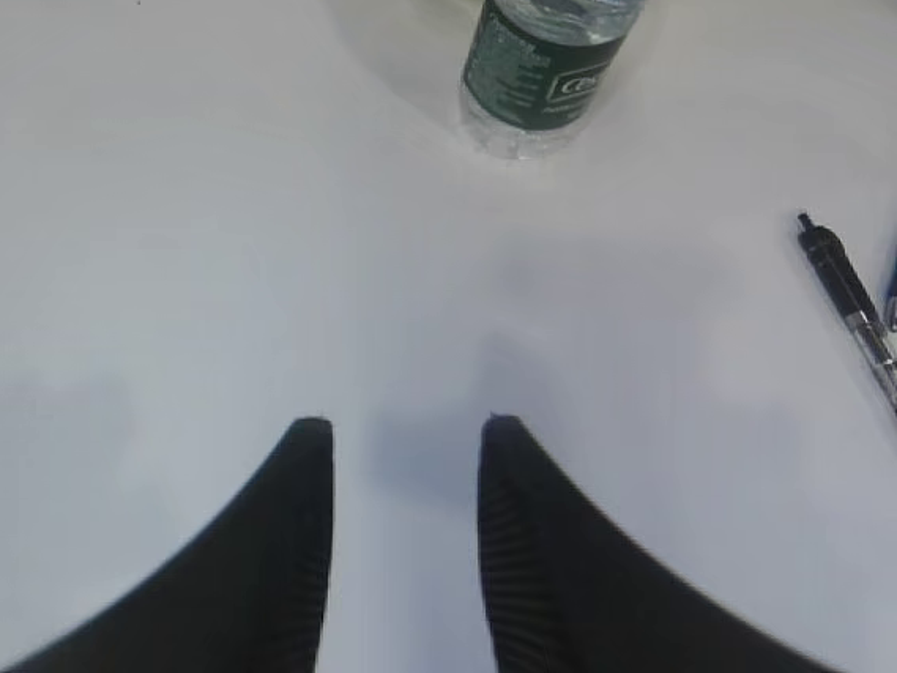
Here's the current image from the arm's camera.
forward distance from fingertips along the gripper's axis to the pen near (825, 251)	23.2 cm.
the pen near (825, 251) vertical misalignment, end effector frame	Down by 4.6 cm.
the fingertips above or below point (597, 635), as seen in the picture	Above.
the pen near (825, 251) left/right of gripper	Right.
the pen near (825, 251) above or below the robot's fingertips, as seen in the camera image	Above.
